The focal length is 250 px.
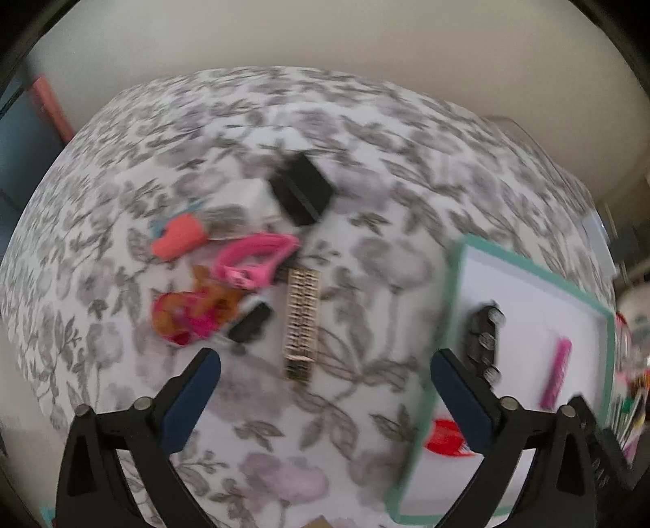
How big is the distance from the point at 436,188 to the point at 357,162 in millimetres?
89

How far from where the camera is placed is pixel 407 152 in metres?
0.252

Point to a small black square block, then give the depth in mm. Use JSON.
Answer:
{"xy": [250, 328], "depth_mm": 171}

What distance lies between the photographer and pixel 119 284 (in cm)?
19.2

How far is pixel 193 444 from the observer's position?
14.7 cm

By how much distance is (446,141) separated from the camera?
26.5 centimetres

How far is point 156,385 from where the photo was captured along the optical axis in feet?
0.532

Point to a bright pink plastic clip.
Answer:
(254, 260)

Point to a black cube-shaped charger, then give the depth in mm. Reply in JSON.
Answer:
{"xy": [301, 194], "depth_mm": 181}

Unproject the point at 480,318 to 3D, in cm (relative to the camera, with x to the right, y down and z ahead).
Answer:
(11.7, 2.9, 15.9)

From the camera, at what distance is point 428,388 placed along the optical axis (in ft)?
0.553

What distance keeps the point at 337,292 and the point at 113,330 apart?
22.0cm

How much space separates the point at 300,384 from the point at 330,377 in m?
0.023

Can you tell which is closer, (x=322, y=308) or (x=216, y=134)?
(x=322, y=308)

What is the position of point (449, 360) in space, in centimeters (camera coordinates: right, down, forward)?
(5.3, 3.4, 9.2)

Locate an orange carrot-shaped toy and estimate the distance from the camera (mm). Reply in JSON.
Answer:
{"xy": [178, 241], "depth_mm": 189}

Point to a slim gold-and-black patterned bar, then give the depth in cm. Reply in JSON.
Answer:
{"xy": [302, 323], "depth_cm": 17.2}

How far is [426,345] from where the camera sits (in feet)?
0.592

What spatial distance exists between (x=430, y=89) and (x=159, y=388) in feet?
1.865

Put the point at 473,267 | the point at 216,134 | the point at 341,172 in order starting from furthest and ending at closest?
the point at 216,134
the point at 341,172
the point at 473,267

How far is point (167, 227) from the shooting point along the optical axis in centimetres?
19.3

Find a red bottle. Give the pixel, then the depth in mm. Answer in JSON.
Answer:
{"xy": [445, 439], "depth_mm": 134}

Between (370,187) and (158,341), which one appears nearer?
(158,341)
